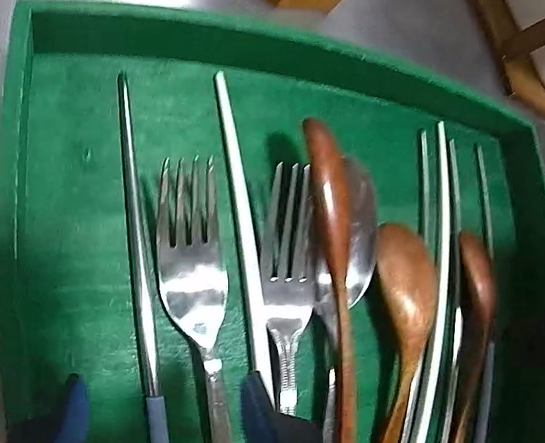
[request] Do you think the point at x=44, y=293 or the point at x=206, y=306 is closer to the camera?
[reply] The point at x=44, y=293.
[request] How far back from the lens is the point at x=297, y=380 (cm)?
[reply] Approx. 17.5 cm.
[request] does the point at x=415, y=247 sit closer to the lens than the point at x=59, y=163 does
[reply] No.
[request] What's the camera depth reading for the point at x=227, y=134 (cm)?
[reply] Approx. 17.9 cm.
[request] Distance, the point at x=227, y=134 to the point at x=44, y=293 (cm)?
[reply] Approx. 9.8 cm.
